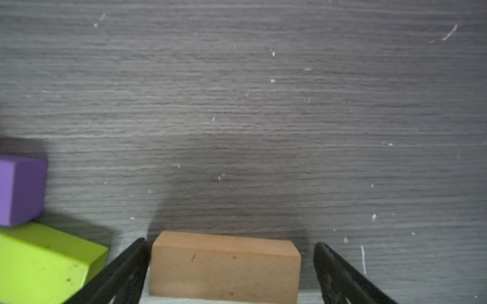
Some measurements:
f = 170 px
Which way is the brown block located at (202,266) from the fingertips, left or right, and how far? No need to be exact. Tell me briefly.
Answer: Best guess: 15 millimetres to the left.
